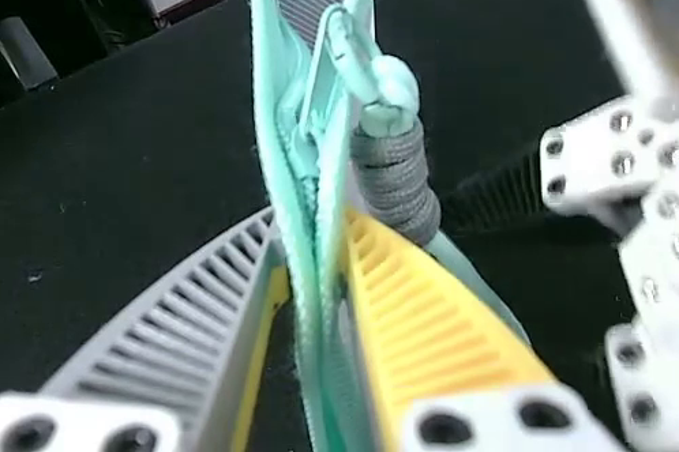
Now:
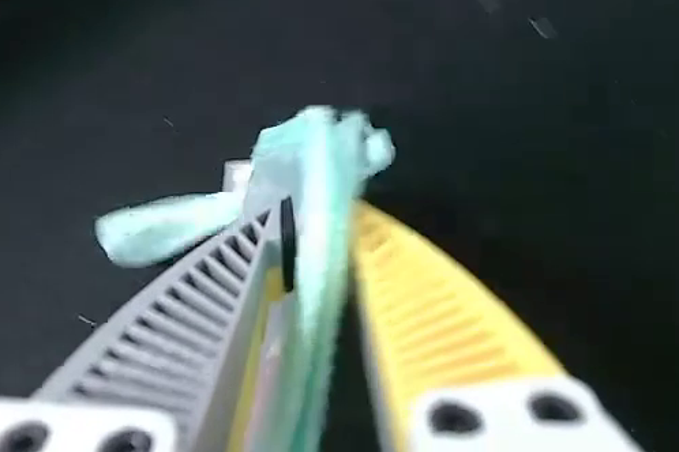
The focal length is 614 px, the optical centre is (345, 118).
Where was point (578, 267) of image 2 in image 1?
hidden
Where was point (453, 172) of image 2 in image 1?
hidden
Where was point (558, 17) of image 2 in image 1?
hidden
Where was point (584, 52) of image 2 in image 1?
hidden
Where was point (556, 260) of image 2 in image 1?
hidden
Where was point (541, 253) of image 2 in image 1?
hidden
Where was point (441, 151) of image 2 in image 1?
hidden
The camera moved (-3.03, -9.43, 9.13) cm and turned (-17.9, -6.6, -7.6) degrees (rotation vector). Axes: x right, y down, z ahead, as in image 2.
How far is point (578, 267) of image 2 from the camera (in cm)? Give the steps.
In image 1: hidden, so can't triangulate
Depth by eye ≈ 26.4 cm
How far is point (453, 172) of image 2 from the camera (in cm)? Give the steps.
In image 1: hidden, so can't triangulate
Depth by eye ≈ 30.5 cm
